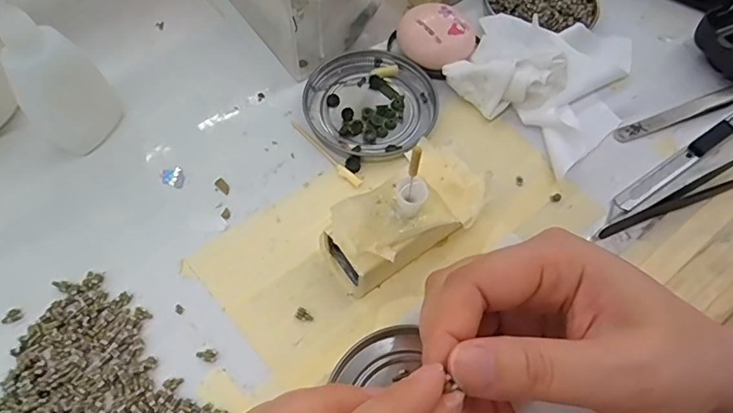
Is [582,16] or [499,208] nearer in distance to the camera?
[499,208]

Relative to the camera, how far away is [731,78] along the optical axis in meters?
0.319

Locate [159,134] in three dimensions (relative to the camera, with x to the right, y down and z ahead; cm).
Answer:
(-12.1, -4.2, 29.2)

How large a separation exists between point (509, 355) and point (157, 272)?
0.179 m

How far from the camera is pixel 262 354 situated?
23.7cm

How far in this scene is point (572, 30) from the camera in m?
0.323

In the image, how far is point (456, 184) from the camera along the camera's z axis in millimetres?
245

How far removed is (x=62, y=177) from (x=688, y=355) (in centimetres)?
30.3

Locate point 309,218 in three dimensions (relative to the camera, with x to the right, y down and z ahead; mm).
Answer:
(-31, 6, 271)

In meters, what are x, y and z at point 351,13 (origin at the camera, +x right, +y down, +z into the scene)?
(-0.009, -0.119, 0.310)

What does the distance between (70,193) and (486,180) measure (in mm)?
223

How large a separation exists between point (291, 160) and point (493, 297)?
155mm

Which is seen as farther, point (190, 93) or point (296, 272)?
point (190, 93)

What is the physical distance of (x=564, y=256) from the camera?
18.0 cm

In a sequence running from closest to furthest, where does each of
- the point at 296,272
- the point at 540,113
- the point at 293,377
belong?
the point at 293,377, the point at 296,272, the point at 540,113

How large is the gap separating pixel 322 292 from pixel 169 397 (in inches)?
3.30

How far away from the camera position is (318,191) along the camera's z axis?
0.914 ft

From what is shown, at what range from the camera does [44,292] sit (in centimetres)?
24.5

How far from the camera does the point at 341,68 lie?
32.1 cm

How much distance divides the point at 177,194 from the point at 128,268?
0.154 ft

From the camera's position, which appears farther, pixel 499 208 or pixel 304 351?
pixel 499 208

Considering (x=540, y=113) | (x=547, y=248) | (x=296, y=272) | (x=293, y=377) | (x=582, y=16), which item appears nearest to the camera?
(x=547, y=248)

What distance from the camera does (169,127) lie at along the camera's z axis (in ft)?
0.965
